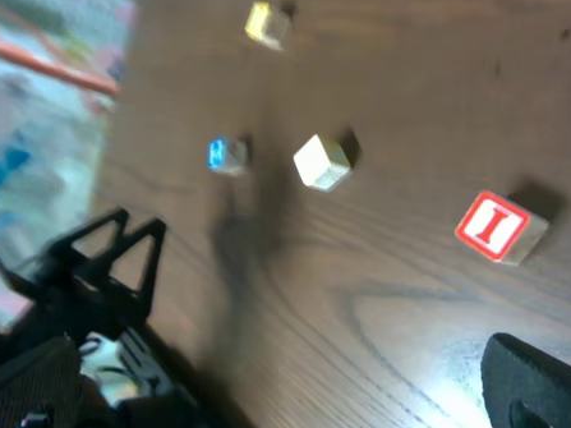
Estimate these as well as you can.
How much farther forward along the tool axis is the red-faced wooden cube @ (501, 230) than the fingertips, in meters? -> About 0.125 meters along the axis.
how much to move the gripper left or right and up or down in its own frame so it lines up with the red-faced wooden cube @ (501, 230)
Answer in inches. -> The gripper should go 4.7 inches right and 1.0 inches down.
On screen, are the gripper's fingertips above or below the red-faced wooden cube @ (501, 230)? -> The gripper's fingertips appear below the red-faced wooden cube @ (501, 230) in the shot.
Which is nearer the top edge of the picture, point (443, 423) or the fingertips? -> The fingertips are nearer the top of the picture than point (443, 423).
